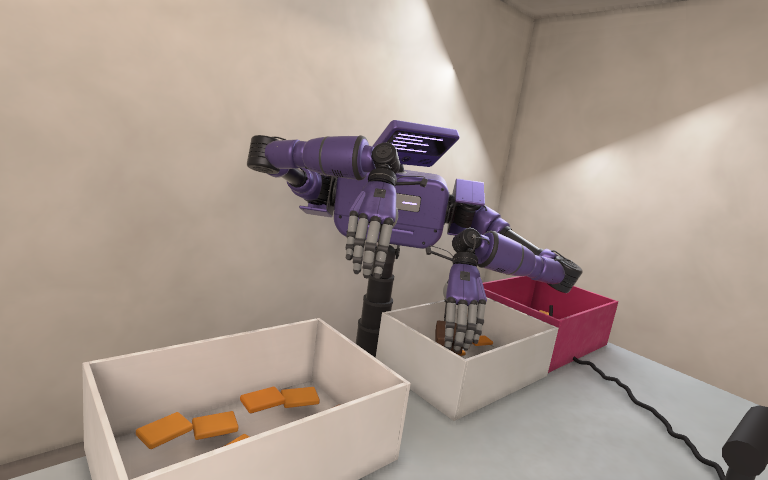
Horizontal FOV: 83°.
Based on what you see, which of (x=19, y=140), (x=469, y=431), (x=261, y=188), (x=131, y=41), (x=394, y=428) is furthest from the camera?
(x=261, y=188)

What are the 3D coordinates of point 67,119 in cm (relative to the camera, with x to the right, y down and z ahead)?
(-120.0, -45.7, 165.6)

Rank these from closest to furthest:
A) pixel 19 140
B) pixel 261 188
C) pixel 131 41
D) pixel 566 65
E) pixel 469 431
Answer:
pixel 469 431 → pixel 19 140 → pixel 131 41 → pixel 261 188 → pixel 566 65

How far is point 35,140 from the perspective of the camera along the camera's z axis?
161.2 cm

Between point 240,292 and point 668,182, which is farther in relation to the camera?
point 668,182

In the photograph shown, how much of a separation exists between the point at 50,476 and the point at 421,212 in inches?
58.28

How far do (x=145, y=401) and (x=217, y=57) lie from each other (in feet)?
4.904

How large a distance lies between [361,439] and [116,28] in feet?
5.715

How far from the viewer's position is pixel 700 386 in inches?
69.45

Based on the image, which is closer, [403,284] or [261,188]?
[261,188]

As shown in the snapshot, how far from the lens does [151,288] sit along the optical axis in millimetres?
2011

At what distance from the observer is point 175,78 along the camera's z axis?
6.088 feet

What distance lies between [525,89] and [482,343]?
2.396 m

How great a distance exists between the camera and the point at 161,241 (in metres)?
1.987

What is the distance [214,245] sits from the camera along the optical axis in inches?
84.71

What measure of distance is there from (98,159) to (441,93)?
6.573 feet

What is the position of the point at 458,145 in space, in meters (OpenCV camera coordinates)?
(0.532, -0.675, 3.121)

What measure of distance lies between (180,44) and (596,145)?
260.8cm

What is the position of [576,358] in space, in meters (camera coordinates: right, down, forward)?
(0.796, 0.490, 1.808)

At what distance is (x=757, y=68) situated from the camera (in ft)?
7.744

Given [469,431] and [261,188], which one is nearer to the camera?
[469,431]

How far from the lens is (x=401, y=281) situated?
309.9 centimetres

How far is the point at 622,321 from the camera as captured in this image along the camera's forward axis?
2.937m
